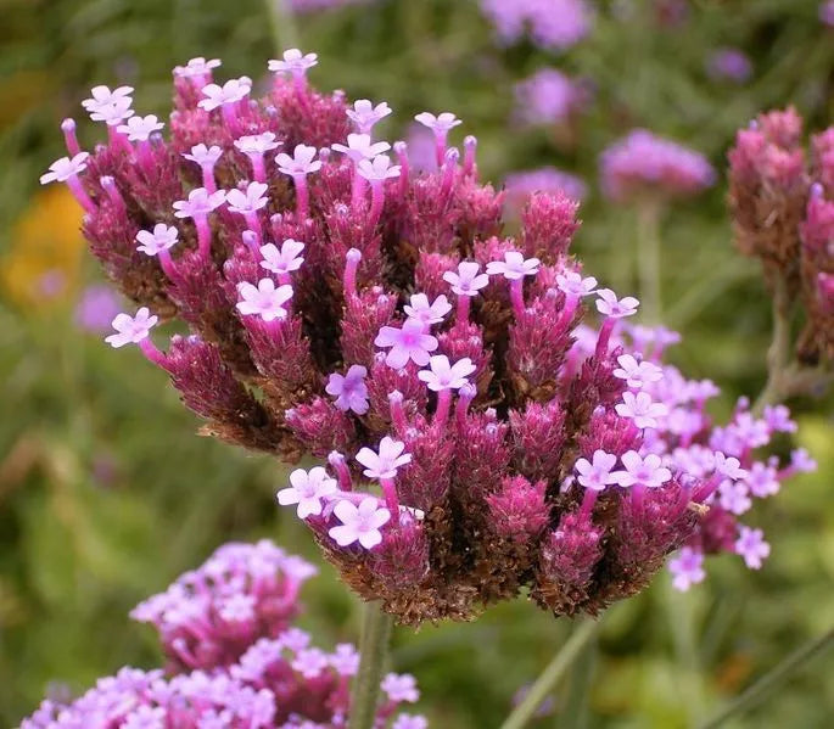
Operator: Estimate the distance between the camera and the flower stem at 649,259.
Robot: 604mm
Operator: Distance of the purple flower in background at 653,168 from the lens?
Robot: 606mm
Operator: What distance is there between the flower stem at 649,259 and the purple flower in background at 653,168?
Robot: 32mm
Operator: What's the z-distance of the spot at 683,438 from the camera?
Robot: 369mm
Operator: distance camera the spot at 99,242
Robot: 326mm
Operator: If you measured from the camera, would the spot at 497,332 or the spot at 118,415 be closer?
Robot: The spot at 497,332
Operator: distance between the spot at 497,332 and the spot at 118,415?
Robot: 392mm
